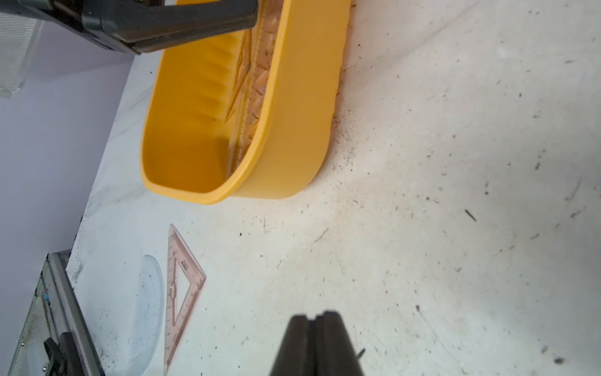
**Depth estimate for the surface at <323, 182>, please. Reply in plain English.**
Estimated at 227 mm.

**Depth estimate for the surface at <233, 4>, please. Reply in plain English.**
Estimated at 194 mm.

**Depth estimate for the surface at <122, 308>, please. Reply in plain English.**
Estimated at 409 mm.

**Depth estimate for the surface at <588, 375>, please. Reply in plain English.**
Estimated at 128 mm.

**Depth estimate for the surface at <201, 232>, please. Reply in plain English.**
Estimated at 321 mm.

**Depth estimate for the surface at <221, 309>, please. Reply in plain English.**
Estimated at 283 mm.

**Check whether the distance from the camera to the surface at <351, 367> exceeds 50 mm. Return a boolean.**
True

